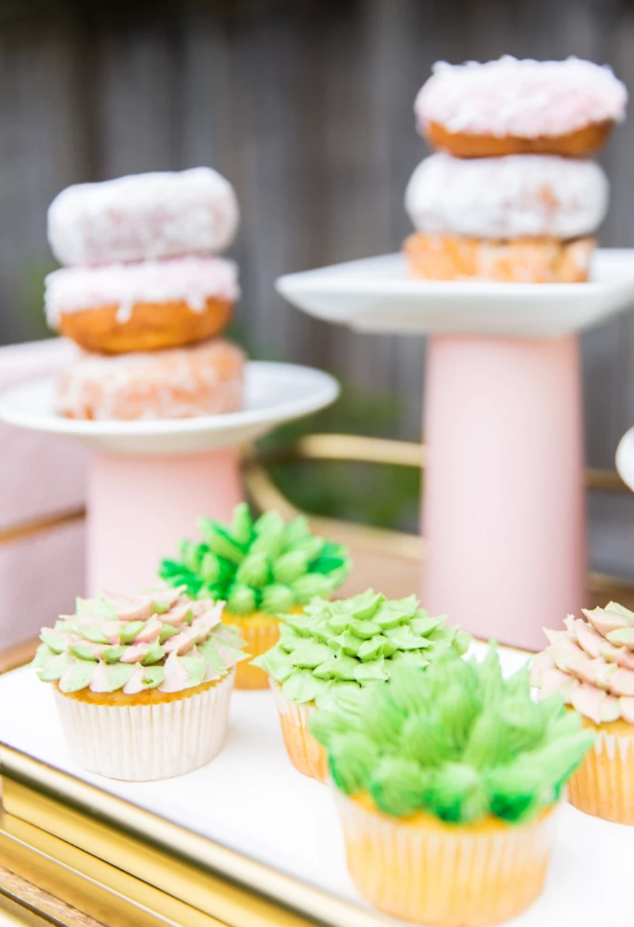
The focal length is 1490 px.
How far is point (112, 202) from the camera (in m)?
0.66
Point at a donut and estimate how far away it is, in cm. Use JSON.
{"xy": [520, 108], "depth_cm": 62.0}
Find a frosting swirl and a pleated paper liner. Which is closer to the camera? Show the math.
Frosting swirl: pixel (452, 742), depth ~ 42.8 cm
Pleated paper liner: pixel (147, 731), depth ~ 49.0 cm
Compare the depths: 42.8 < 49.0
Closer: frosting swirl
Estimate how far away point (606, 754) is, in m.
0.46
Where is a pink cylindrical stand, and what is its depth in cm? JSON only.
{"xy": [504, 486], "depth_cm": 68.6}
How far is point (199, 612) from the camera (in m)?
0.53
